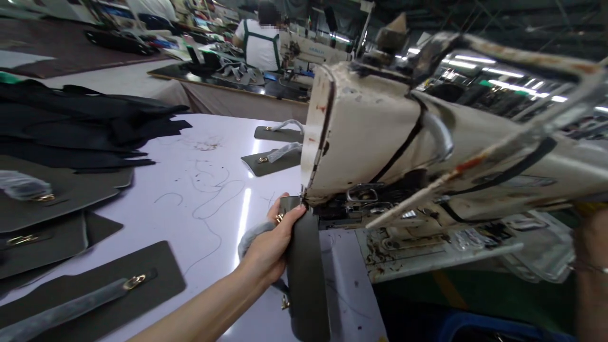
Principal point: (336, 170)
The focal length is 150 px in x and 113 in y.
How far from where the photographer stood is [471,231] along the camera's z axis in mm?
486

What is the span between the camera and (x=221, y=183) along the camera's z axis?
1.284ft

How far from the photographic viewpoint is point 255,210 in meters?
0.362

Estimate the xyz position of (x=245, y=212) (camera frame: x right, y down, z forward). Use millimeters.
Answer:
(-215, 132, 354)

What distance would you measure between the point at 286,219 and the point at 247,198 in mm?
220

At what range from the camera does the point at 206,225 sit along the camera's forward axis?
1.047ft

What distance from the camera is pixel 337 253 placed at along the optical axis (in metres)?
0.336

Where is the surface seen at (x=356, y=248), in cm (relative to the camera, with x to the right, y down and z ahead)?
(5.0, 24.6, 35.8)

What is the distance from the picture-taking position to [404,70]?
6.1cm

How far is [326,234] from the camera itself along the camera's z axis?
360mm

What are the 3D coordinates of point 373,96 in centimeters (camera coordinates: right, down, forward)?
(1.5, -3.9, 5.9)

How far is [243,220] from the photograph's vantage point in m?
0.340

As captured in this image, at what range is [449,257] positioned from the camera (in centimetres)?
41.7
